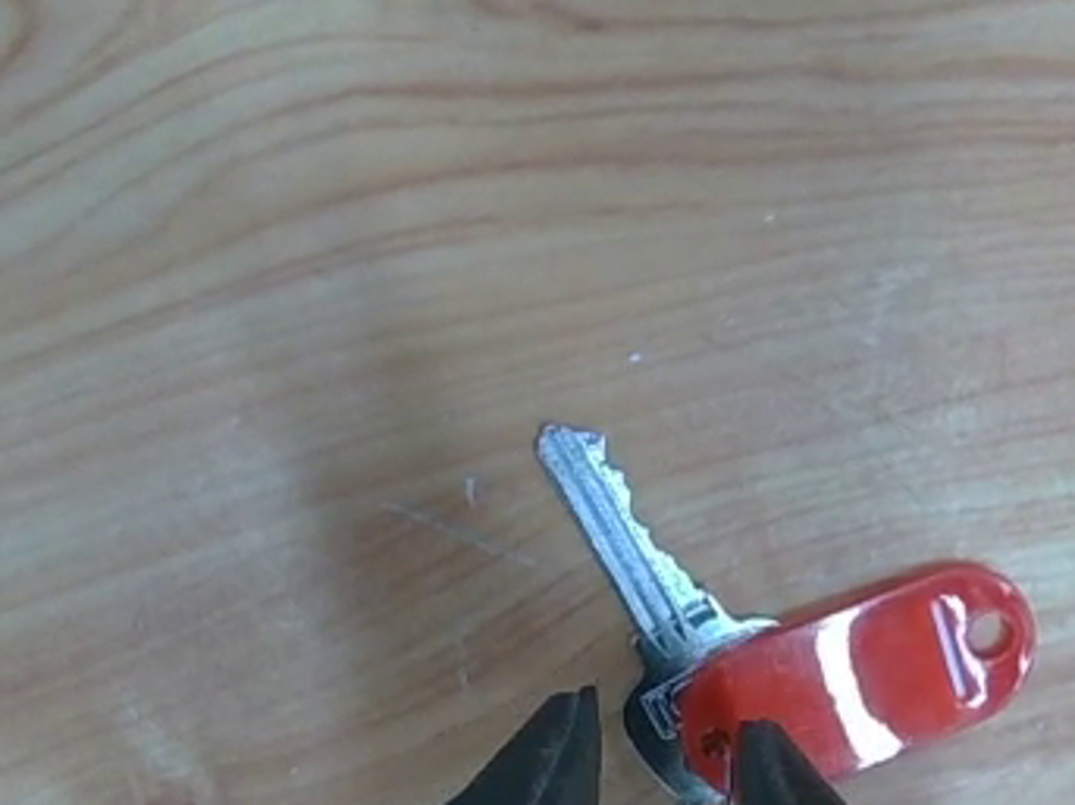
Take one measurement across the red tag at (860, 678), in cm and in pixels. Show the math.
True size: about 4.9 cm
Edge pixels: (684, 743), (1031, 617)
Size in pixels = sqrt((1031 - 684)^2 + (743 - 617)^2) = 369 px
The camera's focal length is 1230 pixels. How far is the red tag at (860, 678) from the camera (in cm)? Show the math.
Distance from the camera = focal length * true size / size in pixels = 1230 * 4.9 / 369 = 16.3 cm
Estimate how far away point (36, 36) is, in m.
0.133
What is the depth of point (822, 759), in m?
0.161
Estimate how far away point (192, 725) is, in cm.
15.2
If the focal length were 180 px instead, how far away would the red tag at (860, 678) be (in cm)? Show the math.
Distance from the camera = focal length * true size / size in pixels = 180 * 4.9 / 369 = 2.4 cm
